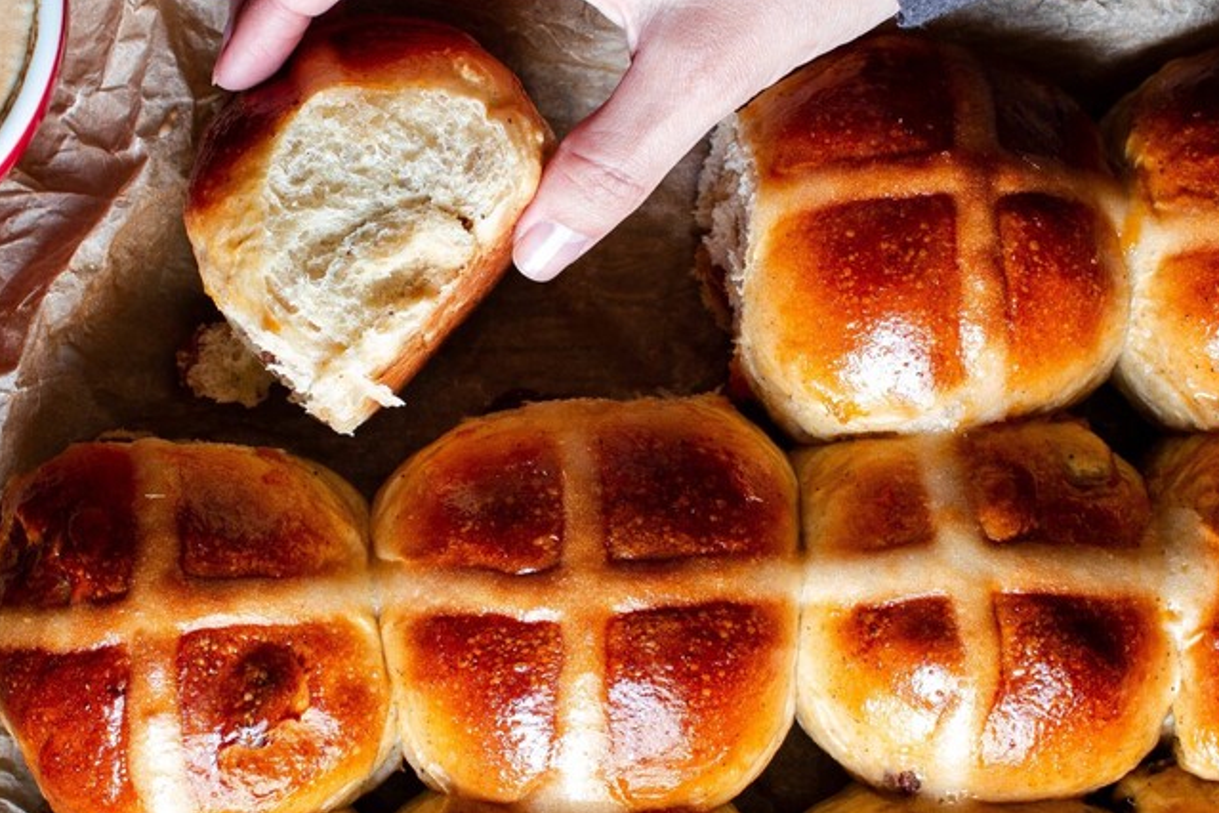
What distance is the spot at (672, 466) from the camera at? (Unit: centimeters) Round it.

About 40 centimeters.

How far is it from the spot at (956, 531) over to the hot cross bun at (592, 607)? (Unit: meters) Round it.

About 0.07 meters.

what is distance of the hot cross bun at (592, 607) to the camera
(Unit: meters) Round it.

About 0.39 meters.

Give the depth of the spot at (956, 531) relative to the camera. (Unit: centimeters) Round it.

About 39 centimeters.

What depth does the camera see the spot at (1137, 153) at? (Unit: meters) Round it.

About 0.42 meters.

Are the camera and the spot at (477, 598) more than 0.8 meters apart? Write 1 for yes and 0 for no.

0

